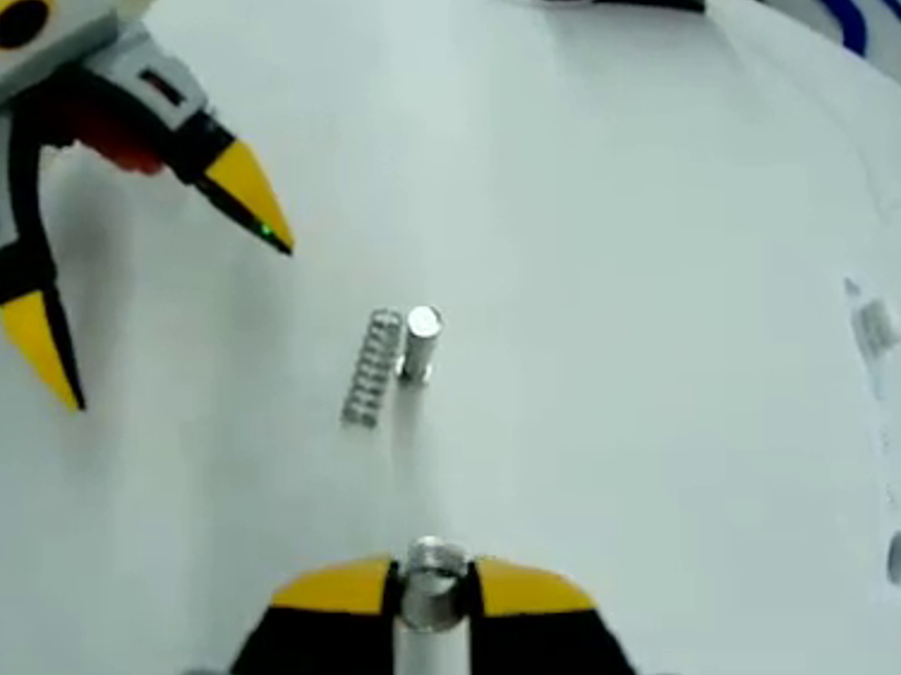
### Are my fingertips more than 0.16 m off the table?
no

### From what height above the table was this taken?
~0.221 m

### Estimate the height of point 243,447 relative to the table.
~0.000 m

